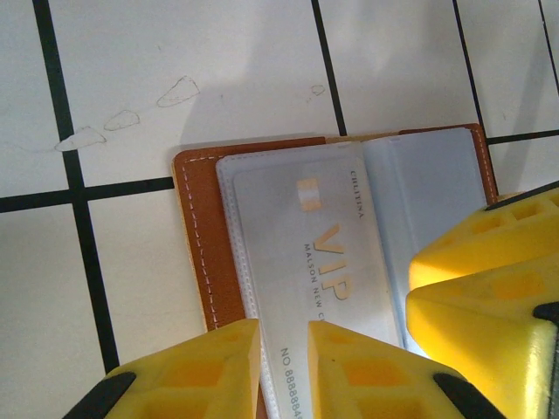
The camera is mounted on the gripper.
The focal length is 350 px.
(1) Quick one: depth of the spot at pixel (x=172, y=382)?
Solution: about 2.6 in
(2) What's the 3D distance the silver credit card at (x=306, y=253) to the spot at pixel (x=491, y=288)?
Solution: about 2.2 in
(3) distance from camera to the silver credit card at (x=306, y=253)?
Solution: about 4.7 in
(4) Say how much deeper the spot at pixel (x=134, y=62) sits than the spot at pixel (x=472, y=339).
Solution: about 1.1 in
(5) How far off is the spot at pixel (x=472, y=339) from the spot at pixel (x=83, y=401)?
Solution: about 3.2 in
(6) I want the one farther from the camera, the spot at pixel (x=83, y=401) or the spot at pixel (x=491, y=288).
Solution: the spot at pixel (x=491, y=288)
